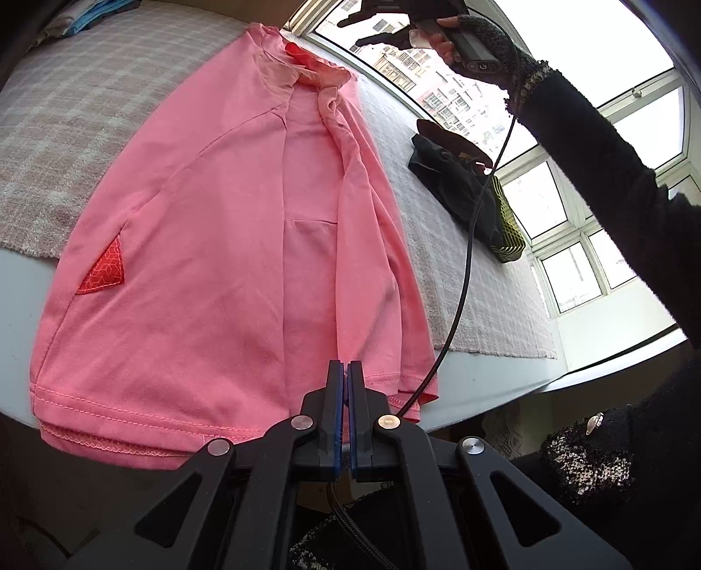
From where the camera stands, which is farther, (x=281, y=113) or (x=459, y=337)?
(x=459, y=337)

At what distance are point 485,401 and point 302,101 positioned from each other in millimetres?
395

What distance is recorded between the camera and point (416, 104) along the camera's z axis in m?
0.632

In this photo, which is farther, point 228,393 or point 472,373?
point 472,373

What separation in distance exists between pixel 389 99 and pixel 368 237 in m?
0.579

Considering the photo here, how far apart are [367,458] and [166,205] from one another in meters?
0.143

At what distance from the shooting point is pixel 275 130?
0.187 metres

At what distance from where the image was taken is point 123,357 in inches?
3.15

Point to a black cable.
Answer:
(469, 247)

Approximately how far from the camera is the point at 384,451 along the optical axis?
0.227 ft

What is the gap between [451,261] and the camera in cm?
32.5

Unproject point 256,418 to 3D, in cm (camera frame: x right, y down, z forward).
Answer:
(-4.0, 5.4, 10.8)

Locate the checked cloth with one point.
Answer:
(70,114)

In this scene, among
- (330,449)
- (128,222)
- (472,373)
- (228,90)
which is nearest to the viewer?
(330,449)

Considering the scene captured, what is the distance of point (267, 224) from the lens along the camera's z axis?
15.1 cm

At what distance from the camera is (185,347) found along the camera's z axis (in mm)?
99

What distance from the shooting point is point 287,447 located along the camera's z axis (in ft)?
0.215

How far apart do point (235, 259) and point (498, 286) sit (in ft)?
1.520

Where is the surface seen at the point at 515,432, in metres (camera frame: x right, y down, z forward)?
(0.566, 0.450, 0.693)
